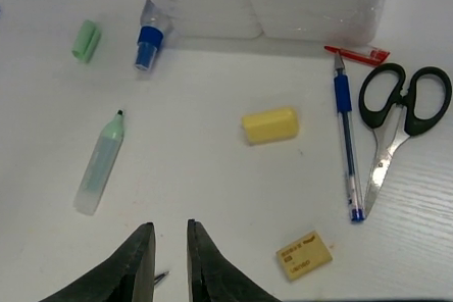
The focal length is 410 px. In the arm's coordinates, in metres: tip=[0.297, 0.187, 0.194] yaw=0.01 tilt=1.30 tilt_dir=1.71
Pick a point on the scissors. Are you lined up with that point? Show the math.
Scissors: at (402, 115)
Going straight down, the gripper lands at: (280, 287)
Offset right in the image: about 0.100 m
Offset up in the image: about 0.111 m
Image right, in the arm's axes = (cos(yaw), sin(yaw)) = (cos(0.01), sin(0.01)) = (1.000, 0.010)
Image up, in the arm's axes = (-sin(yaw), cos(yaw)) = (-0.010, 1.000)
Move = offset right * image right + offset up * image up = 0.100 * (1.000, 0.010) + 0.111 * (-0.010, 1.000) = (0.099, 0.112) m
Goal = tip + move = (0.297, 0.187) + (0.099, 0.112) = (0.396, 0.299) m
Distance to move = sqrt(0.099^2 + 0.112^2) = 0.149 m
Lined up (within 0.02 m)? 0.149 >= 0.02, so no
